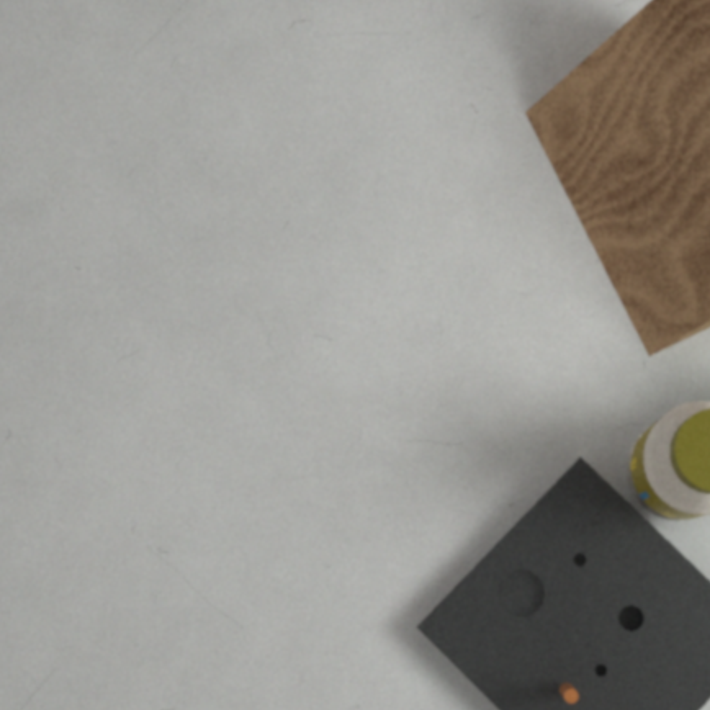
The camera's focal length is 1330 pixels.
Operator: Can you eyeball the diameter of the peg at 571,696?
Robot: approximately 5 mm
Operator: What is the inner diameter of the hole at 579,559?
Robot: approximately 5 mm
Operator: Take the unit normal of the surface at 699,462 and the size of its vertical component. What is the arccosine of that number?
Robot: approximately 0 degrees
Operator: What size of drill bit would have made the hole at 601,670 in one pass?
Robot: approximately 5 mm
